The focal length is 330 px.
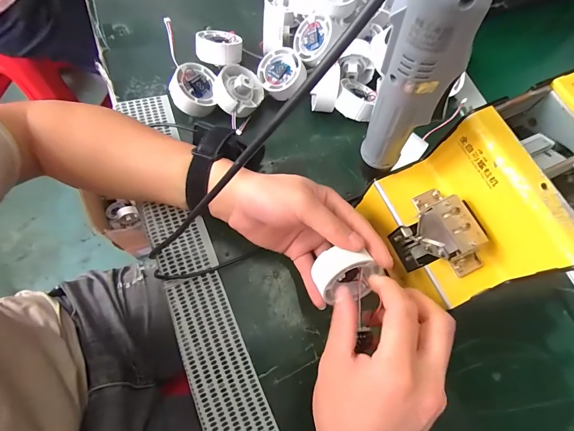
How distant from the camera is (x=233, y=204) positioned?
0.280m

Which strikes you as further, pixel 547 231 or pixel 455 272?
pixel 455 272

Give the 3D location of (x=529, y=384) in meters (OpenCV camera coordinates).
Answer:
(0.234, 0.163, 0.318)

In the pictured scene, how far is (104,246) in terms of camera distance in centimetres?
109.6

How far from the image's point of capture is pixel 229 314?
32.0cm

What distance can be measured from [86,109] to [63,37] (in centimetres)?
61.8

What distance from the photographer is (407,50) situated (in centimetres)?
17.2

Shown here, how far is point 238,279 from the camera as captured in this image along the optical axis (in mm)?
328

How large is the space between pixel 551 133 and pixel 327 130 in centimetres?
21.5

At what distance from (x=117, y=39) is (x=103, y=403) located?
1.483ft

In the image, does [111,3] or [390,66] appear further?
[111,3]

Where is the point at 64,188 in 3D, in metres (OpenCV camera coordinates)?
(-0.753, -0.091, 1.114)

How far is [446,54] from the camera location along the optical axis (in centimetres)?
16.6

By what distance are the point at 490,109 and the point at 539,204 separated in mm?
76

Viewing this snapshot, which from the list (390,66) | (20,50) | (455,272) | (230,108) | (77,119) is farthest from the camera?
(20,50)

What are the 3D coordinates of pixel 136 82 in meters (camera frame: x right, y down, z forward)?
(-0.182, -0.160, 0.397)

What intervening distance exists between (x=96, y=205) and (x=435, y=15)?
100.4cm

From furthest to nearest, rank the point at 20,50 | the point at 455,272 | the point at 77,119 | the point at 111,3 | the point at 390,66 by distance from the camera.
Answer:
the point at 20,50 > the point at 111,3 > the point at 77,119 > the point at 455,272 > the point at 390,66

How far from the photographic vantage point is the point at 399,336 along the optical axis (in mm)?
205

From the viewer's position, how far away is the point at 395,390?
0.197 metres

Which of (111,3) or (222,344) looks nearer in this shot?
(222,344)

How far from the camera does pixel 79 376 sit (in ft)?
1.270

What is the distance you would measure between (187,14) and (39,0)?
0.474 metres
